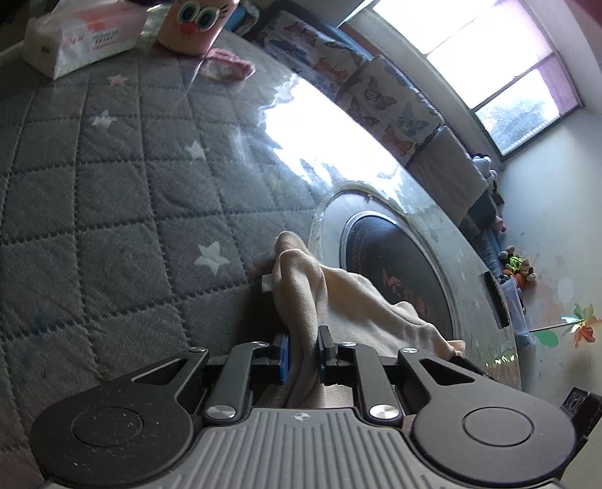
<question>Is it the black round cooktop located at (x=399, y=263) or the cream cloth garment located at (x=350, y=301) that's farther from the camera? Reply in plain English.</question>
<answer>Between the black round cooktop located at (x=399, y=263) and the cream cloth garment located at (x=350, y=301), the greater distance from the camera belongs to the black round cooktop.</answer>
<question>I'd like the distance from the camera to the grey quilted table cover located at (x=113, y=233). (Unit: centimetres) Reply in plain English.</question>
<answer>The camera's distance to the grey quilted table cover located at (x=113, y=233) comes out to 13.9 cm.</answer>
<question>Checking: how far is the spot at (x=348, y=51) from my camera right now? (Unit: centimetres) Reply in plain English.</question>
<answer>From the lens, the spot at (x=348, y=51) is about 128.2 cm away.</answer>
